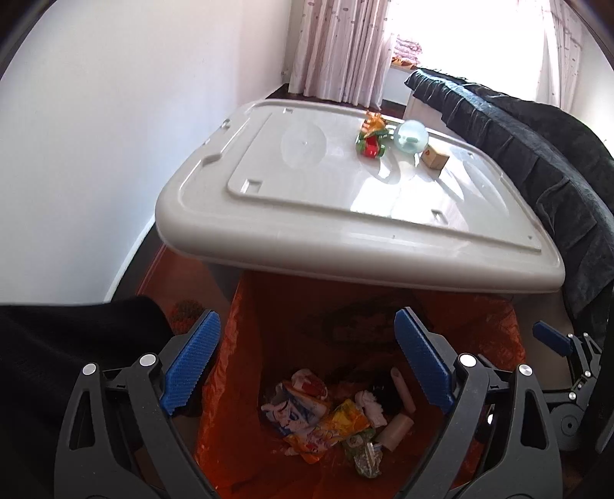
Is the wooden block at pixel <433, 155> nearer the camera than pixel <484, 240>, or is it the reverse?
Pixel <484, 240>
Estimate depth: the red-green toy car at pixel <370, 144>. (Unit: centimeters) A rough figure will do. Spell it out.
Thirty-five centimetres
From where this photo was taken, how far away is the orange snack packet at pixel <330, 430> (centimeters)? A rough figure will do. Spell it out.
Thirty-two centimetres
dist the pale blue ball at pixel <411, 137> to the wooden block at pixel <433, 155> (centimeters)? A rough figure will do. Spell it out.
Five centimetres
Find the distance between the grey plastic lid at pixel <345, 215> and the camera. (Unit: centimeters) A rough figure will do. Spell it out.
Twenty-four centimetres
